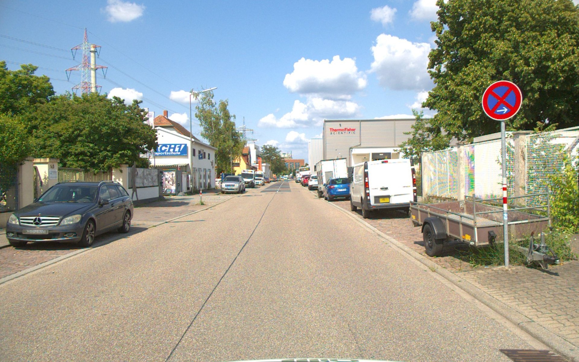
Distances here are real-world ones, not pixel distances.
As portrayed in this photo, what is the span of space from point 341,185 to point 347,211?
9.57 m

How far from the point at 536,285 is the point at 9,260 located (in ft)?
30.7

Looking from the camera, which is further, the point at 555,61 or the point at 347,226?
the point at 555,61

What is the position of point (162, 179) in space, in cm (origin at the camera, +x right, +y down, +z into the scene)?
(-945, 12, 3504)

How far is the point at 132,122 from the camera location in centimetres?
2571

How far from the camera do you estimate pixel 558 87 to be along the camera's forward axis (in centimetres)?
2480

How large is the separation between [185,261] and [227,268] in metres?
1.35

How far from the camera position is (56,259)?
953cm

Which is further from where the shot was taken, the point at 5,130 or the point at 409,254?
the point at 5,130

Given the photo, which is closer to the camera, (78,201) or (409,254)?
(409,254)

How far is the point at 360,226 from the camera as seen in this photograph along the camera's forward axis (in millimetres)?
14947

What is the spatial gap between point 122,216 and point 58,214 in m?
2.64

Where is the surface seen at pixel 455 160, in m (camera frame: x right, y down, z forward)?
(6.36, -0.66, 19.22)

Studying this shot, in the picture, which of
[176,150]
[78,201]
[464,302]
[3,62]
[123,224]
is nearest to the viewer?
[464,302]

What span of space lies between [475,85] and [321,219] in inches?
547

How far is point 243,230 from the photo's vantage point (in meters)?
14.2

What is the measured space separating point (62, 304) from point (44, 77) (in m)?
29.3

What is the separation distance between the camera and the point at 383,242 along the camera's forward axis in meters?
11.5

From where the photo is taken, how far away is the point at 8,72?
30.7m

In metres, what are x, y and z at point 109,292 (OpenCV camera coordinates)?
(-2.53, 1.50, 6.68)

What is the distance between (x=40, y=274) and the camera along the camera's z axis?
27.2 feet

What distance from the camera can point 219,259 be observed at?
29.8ft

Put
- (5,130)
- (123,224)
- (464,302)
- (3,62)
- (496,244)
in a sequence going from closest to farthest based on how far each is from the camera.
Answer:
(464,302) < (496,244) < (123,224) < (5,130) < (3,62)
